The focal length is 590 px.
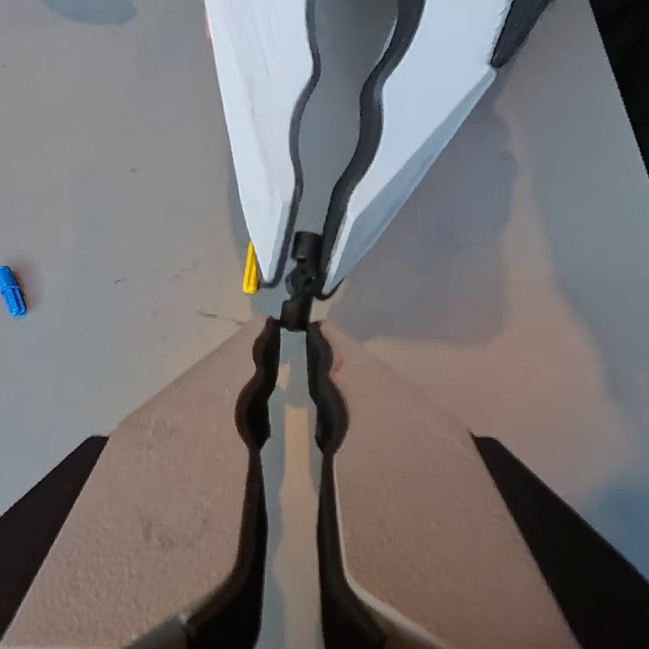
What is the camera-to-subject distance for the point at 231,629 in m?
0.068

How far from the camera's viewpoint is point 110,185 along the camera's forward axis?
202 mm

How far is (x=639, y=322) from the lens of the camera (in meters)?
0.196

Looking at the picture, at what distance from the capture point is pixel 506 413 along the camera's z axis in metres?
0.181

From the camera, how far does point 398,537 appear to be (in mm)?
76

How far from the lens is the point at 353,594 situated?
0.224ft

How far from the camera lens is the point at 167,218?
0.199m

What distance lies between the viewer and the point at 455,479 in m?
0.087

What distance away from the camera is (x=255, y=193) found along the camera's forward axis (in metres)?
0.143
